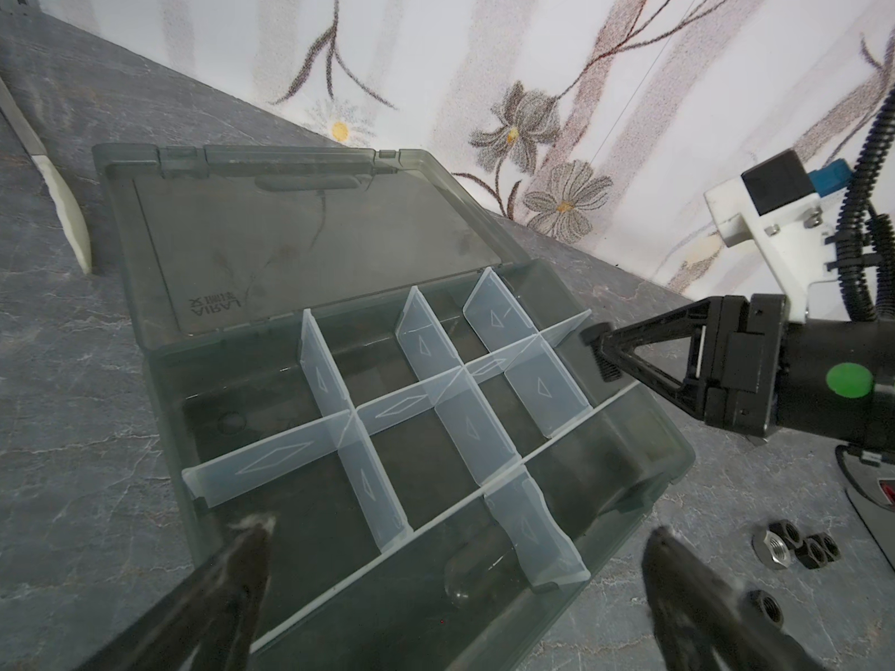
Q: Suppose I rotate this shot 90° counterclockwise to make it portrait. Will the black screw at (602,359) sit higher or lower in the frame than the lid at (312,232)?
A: Higher.
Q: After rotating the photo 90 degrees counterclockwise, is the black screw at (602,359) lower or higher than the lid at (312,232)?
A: Higher.
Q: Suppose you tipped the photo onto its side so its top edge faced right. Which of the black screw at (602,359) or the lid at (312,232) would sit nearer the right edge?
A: The lid.
